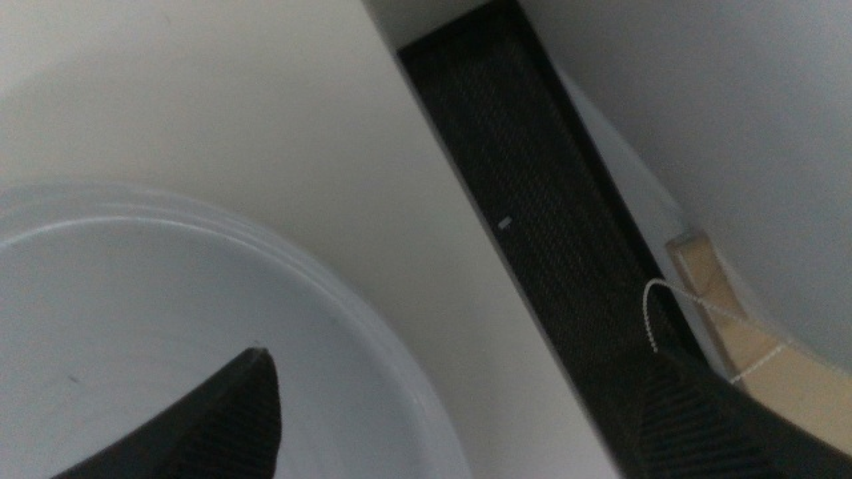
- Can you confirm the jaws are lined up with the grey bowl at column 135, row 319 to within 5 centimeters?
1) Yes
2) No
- 2) No
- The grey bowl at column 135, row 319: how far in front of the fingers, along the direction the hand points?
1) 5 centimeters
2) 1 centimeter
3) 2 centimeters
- 1) 5 centimeters
